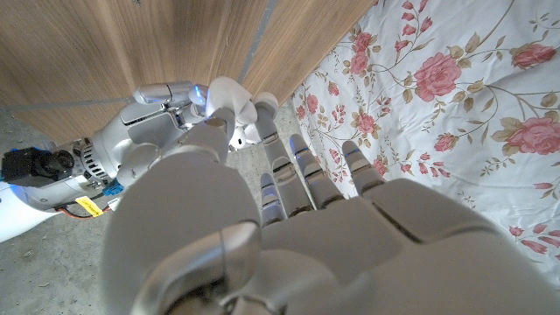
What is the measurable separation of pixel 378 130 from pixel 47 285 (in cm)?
94.4

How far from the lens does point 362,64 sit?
53.4cm

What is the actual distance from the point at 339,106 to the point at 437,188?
1.096 ft

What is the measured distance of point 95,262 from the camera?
0.544 metres

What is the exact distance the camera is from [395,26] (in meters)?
0.443

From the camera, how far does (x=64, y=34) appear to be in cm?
28.6

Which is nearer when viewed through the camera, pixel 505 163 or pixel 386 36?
pixel 505 163

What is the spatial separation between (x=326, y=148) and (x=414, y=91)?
1.045 feet

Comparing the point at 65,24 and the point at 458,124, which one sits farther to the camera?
the point at 458,124

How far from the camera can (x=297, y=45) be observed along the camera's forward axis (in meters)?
0.498

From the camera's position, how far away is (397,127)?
49.4cm

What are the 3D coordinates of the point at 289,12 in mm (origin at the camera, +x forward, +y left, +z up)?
(391, -27, 275)

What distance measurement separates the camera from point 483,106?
35.8cm

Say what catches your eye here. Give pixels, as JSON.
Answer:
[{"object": "case", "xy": [234, 94]}]

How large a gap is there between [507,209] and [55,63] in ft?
2.687

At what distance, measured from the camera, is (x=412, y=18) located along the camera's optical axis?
1.350 feet

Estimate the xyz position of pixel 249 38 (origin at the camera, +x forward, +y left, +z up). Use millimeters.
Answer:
(419, 55, 245)

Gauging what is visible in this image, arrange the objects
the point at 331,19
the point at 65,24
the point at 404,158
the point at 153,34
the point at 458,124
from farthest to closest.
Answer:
the point at 404,158, the point at 331,19, the point at 458,124, the point at 153,34, the point at 65,24
